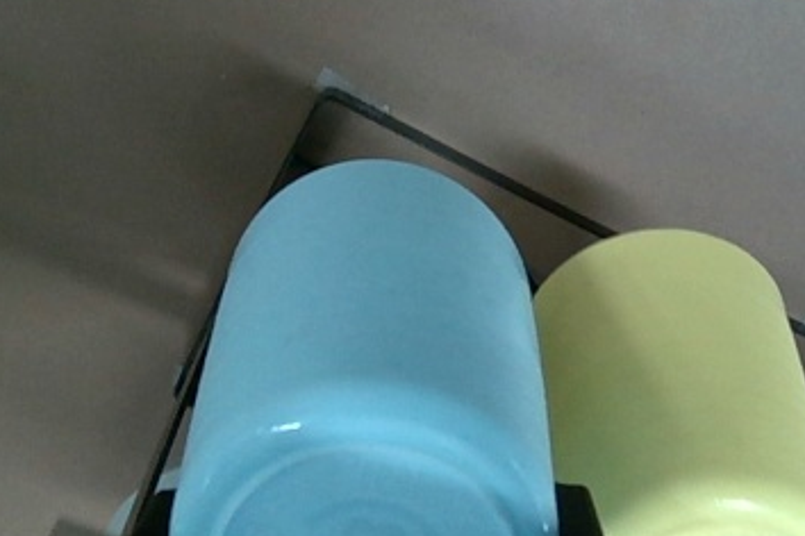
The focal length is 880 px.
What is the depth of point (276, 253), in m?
0.175
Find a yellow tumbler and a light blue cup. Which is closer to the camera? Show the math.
Yellow tumbler: pixel (683, 416), depth ≈ 19.7 cm
Light blue cup: pixel (364, 518), depth ≈ 13.0 cm
Compare the depths: 13.0 < 19.7
Closer to the camera: light blue cup
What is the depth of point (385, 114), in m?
0.312
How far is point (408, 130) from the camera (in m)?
0.313
